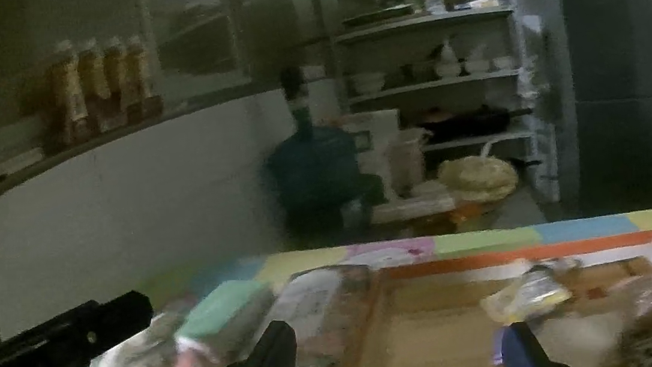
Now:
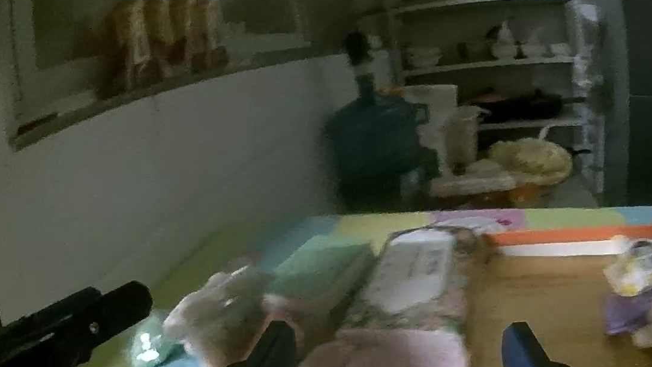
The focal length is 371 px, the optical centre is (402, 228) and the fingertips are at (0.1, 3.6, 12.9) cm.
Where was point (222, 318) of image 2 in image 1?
[147, 359]
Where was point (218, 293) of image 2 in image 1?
[143, 336]
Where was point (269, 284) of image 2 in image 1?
[180, 328]
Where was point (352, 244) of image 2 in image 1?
[255, 287]
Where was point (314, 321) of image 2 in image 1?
[215, 361]
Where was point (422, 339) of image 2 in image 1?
out of view
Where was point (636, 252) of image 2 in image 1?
[527, 278]
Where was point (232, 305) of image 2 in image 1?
[154, 347]
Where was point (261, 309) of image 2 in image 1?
[176, 350]
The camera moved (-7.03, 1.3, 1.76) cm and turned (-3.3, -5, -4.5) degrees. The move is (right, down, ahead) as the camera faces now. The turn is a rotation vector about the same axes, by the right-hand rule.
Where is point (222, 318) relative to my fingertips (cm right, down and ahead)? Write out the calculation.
Match in image 1: (147, 359)
Lens distortion: too large to triangulate
Depth by eye ≈ 25.8 cm
Right of the camera ≈ -13.9 cm
Down from the camera ≈ 6.9 cm
Offset = (right, down, depth) − fingertips = (-13.9, 6.9, 25.8) − (0.1, 3.6, 12.9) = (-14.0, 3.3, 12.9) cm
Would closing now pinch that exact spot? no
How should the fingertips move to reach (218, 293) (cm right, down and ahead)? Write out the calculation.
Match in image 1: (143, 336)
Lens distortion: too large to triangulate
Depth by eye ≈ 24.9 cm
Right of the camera ≈ -13.7 cm
Down from the camera ≈ 4.8 cm
Offset = (right, down, depth) − fingertips = (-13.7, 4.8, 24.9) − (0.1, 3.6, 12.9) = (-13.8, 1.2, 12.0) cm
Would closing now pinch that exact spot? no
